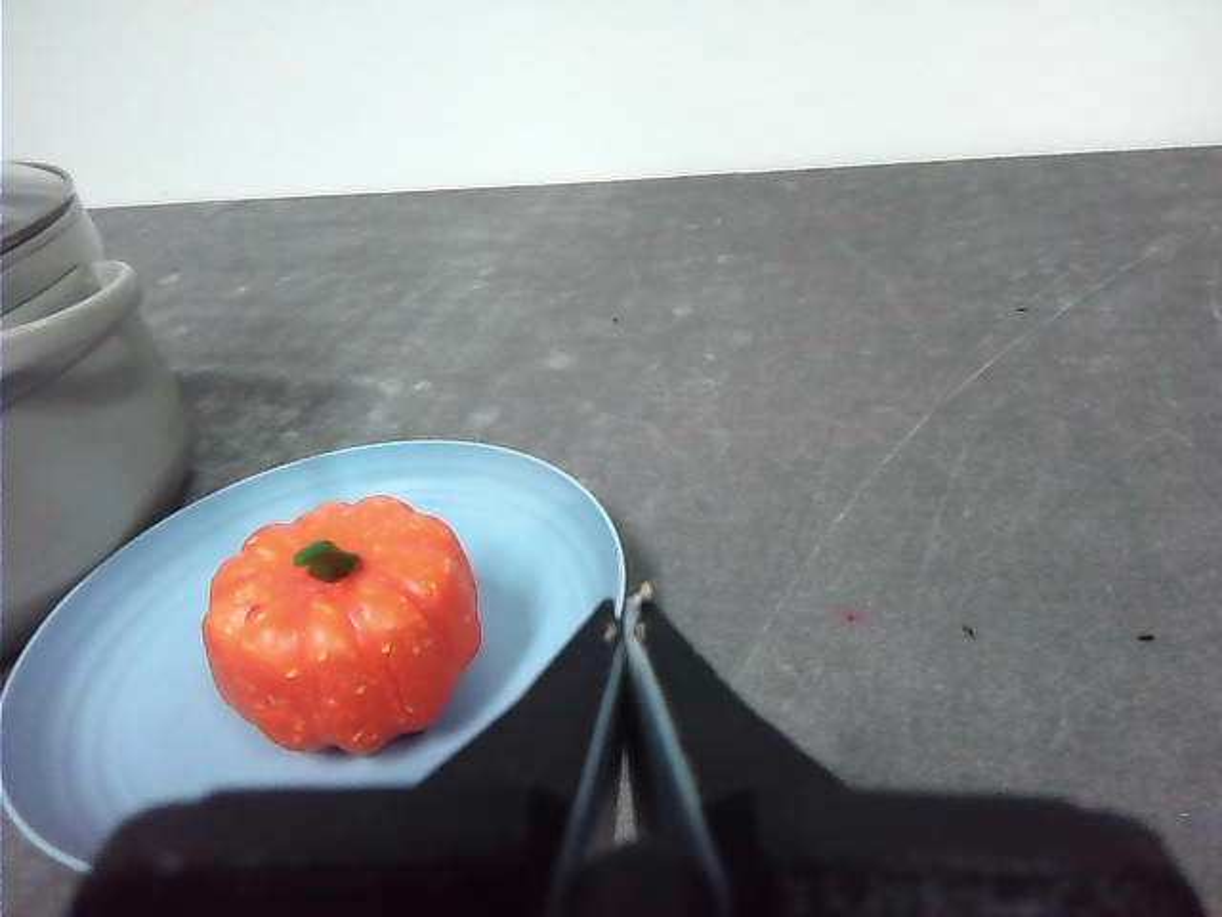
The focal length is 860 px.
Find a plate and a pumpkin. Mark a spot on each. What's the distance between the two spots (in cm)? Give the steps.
Plate: pixel (117, 698), depth ≈ 29.1 cm
Pumpkin: pixel (344, 623), depth ≈ 24.0 cm
Gap in the image plane ≈ 9.9 cm
Depth gap = 29.1 - 24.0 = 5.1 cm
Total distance = √(gap in the image plane² + depth gap²) = √(9.9² + 5.1²) = 11.1 cm
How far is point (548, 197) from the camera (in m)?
0.731
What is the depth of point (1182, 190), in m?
0.580
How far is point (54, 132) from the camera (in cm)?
83.4
